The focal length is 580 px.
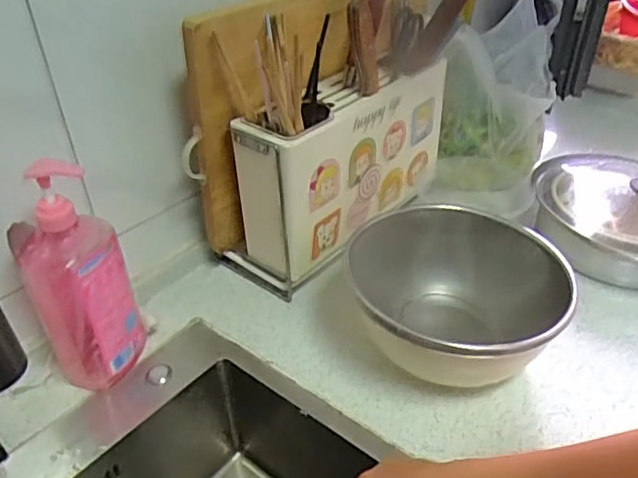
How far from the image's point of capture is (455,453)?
1.947ft

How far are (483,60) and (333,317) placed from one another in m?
0.560

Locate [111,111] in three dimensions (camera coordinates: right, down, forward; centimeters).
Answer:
(-27.1, -16.7, 77.2)

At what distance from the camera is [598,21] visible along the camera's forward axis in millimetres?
919

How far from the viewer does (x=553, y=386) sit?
657 millimetres

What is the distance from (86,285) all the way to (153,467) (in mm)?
284

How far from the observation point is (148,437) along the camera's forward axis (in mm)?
703

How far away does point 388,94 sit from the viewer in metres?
0.757

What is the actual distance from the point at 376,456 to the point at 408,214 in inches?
11.70

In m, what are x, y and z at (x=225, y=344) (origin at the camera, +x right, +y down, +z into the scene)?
(-0.115, 0.131, 0.720)

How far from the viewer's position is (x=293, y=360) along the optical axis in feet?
2.279

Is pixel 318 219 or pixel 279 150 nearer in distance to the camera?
pixel 279 150

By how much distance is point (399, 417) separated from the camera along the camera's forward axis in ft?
2.049

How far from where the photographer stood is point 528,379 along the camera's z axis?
66.2 centimetres

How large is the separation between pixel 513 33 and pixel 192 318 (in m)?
0.713

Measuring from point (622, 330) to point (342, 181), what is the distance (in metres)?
0.411

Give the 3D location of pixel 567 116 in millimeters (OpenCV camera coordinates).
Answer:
(546, -270, 1252)

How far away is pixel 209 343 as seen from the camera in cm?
72.3

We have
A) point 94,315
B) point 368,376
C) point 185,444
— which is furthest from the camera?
point 185,444

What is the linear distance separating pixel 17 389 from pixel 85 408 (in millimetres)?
75

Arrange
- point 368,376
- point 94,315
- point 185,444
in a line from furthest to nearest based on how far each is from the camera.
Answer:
1. point 185,444
2. point 368,376
3. point 94,315

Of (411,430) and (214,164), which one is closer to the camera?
(411,430)

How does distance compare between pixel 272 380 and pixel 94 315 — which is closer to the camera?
pixel 94 315
